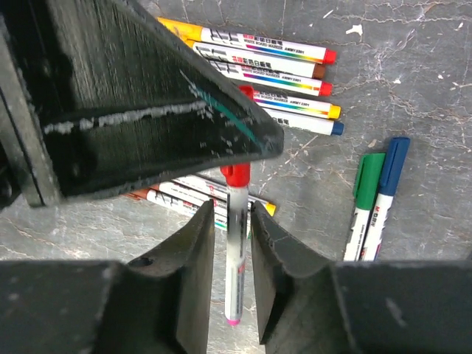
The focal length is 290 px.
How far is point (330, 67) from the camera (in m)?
0.207
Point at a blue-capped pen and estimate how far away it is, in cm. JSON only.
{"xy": [393, 166], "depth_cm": 19.6}
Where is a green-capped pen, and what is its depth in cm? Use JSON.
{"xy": [367, 177], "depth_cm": 20.3}
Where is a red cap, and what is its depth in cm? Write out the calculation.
Pixel: (237, 175)
Endpoints: (225, 178), (249, 174)
Apparent span = sqrt((249 - 225)^2 + (178 - 174)^2) = 24 px
True span: about 1.1 cm
Depth = focal length * true span / apparent span = 290 * 1.1 / 24 = 13.3 cm
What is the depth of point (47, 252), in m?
0.292
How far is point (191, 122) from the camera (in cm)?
9.8
